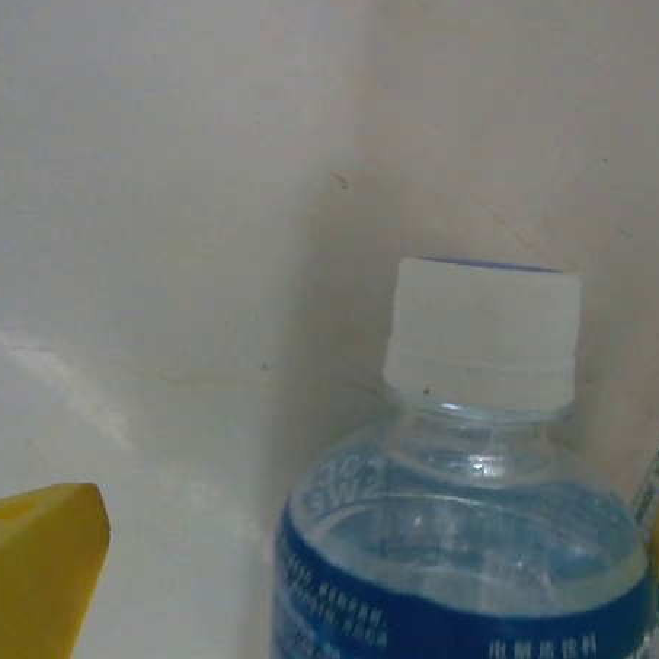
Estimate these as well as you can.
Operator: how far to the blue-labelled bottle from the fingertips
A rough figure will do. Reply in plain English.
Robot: About 14mm straight-line.
